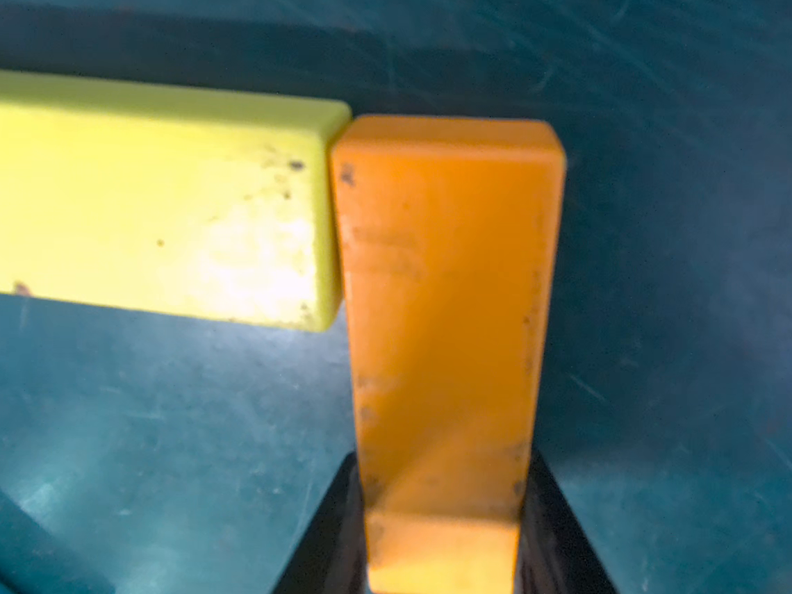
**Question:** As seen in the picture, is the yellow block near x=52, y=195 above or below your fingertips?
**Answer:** The yellow block near x=52, y=195 appears above the fingertips in the picture.

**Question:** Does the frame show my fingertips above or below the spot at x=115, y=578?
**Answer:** The fingertips appear above the spot at x=115, y=578 in the frame.

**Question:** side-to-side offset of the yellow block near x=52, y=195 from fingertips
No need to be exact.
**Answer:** Approximately 5 centimeters left.

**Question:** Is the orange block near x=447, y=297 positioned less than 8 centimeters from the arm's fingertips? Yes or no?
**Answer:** Yes.

